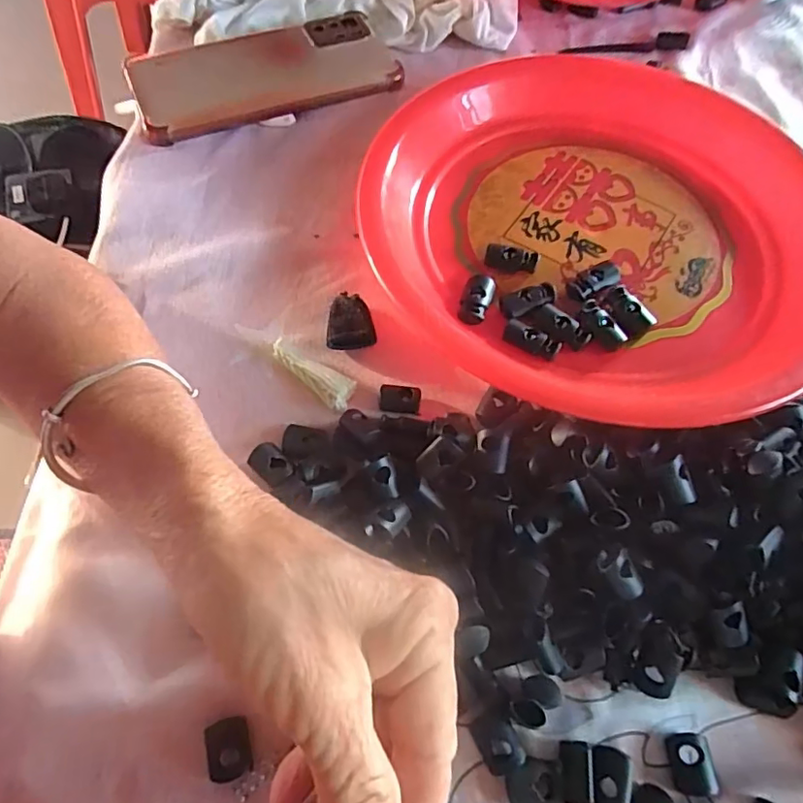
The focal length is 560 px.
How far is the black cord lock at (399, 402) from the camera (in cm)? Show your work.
Opposite edges: (378, 399), (421, 399)
Real size: about 2.1 cm
Size in pixels = 421 - 378 = 43 px
Distance = focal length * real size / size in pixels = 560 * 2.1 / 43 = 27.3 cm
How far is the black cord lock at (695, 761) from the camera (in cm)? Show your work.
Opposite edges: (683, 732), (699, 798)
Real size: about 2.5 cm
Size in pixels = sqrt((699 - 683)^2 + (798 - 732)^2) = 68 px
Distance = focal length * real size / size in pixels = 560 * 2.5 / 68 = 20.6 cm
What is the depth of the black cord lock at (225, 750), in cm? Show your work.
Opposite edges: (229, 716), (229, 782)
Real size: about 2.4 cm
Size in pixels = 782 - 716 = 66 px
Distance = focal length * real size / size in pixels = 560 * 2.4 / 66 = 20.4 cm
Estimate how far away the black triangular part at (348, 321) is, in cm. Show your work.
Opposite edges: (346, 292), (346, 351)
Real size: about 3.0 cm
Size in pixels = 351 - 292 = 59 px
Distance = focal length * real size / size in pixels = 560 * 3.0 / 59 = 28.5 cm
